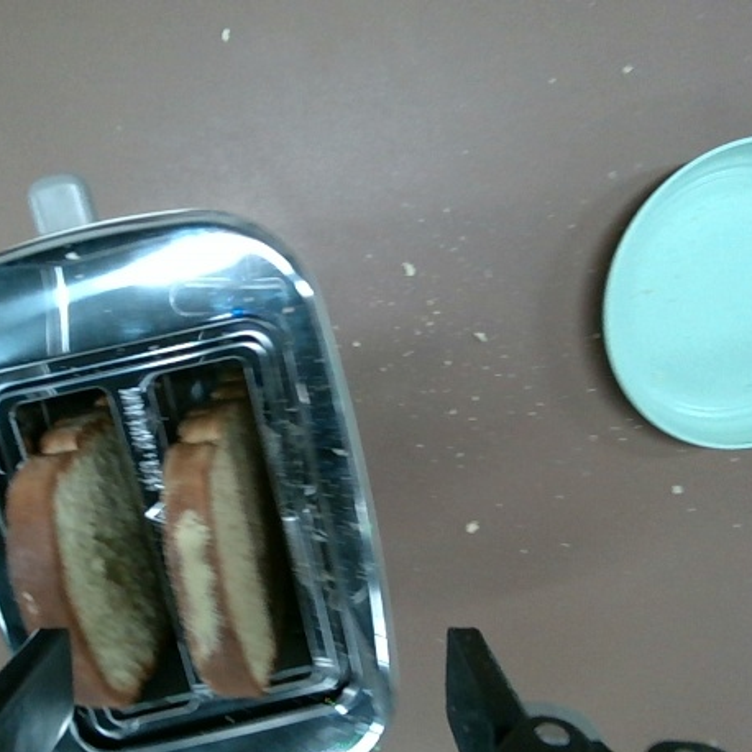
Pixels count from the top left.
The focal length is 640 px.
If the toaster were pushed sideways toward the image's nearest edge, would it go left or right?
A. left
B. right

A

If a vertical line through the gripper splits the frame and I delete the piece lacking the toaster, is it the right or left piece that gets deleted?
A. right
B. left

A

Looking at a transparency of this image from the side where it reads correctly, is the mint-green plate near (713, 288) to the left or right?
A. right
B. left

A

